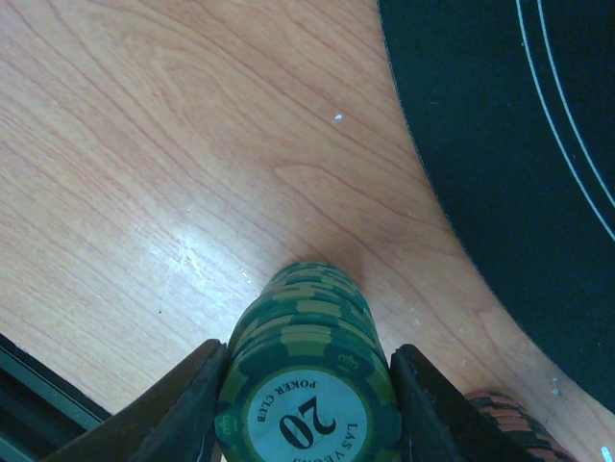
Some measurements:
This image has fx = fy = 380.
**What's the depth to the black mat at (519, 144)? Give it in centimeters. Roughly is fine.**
The depth is 13 cm.

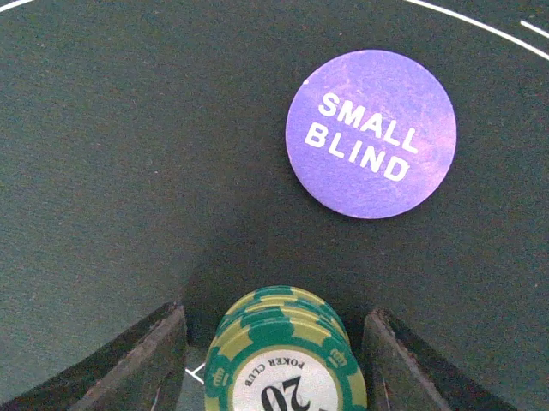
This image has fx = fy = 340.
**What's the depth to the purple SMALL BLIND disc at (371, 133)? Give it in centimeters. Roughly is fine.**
The depth is 9 cm.

